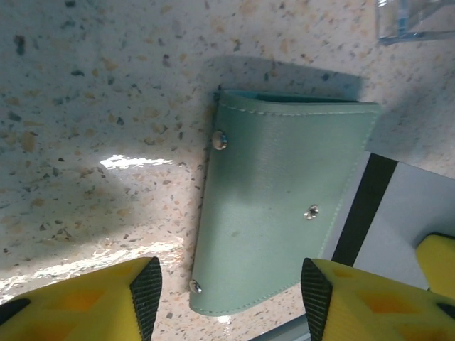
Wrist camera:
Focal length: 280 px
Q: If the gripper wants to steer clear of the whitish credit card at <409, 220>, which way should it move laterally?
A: left
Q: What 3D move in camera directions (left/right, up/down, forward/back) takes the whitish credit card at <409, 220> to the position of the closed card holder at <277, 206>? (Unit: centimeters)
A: left: 6.8, up: 0.9, back: 1.8
